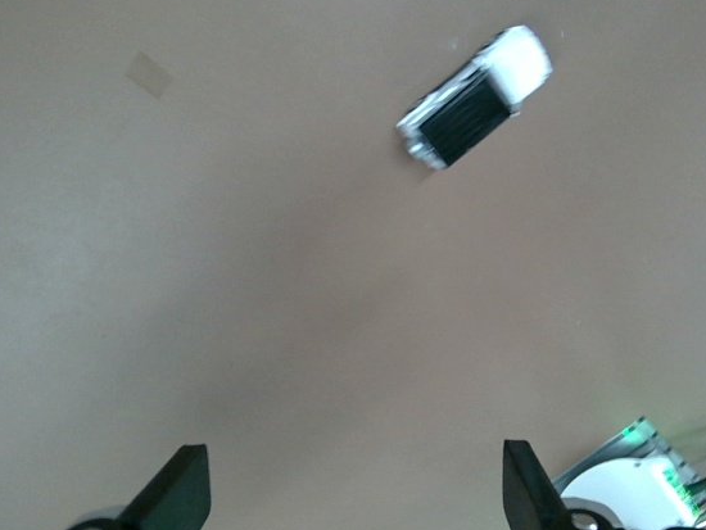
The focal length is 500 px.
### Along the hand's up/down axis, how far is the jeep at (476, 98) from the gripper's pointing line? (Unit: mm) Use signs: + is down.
-174

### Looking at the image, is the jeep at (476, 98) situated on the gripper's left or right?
right

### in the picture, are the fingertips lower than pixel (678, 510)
no

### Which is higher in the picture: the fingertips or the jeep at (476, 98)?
the jeep at (476, 98)

